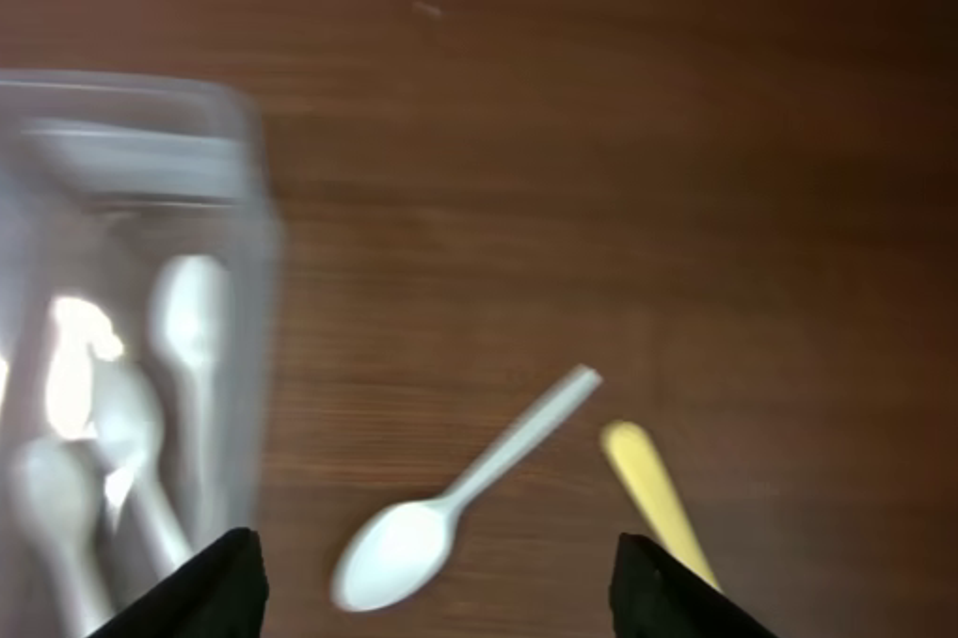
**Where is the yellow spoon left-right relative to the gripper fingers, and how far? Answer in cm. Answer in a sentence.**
With respect to the gripper tips, the lateral displacement of the yellow spoon is 10 centimetres to the right.

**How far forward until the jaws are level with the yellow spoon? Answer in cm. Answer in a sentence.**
Moving straight along its axis, the tool tip reaches the level of the yellow spoon after 19 centimetres.

